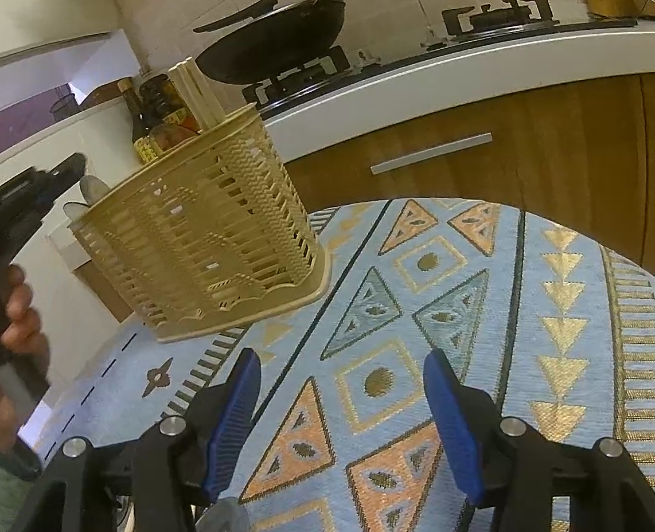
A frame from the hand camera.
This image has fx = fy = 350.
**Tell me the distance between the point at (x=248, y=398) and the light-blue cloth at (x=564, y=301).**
17.3 cm

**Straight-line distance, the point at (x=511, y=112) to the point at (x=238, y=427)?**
39.6 cm

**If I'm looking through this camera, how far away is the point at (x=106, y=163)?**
73.5 cm

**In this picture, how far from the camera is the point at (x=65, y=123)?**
61.7 cm

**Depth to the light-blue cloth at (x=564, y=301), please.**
16.7 cm

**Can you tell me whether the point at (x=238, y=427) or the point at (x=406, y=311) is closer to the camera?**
The point at (x=238, y=427)

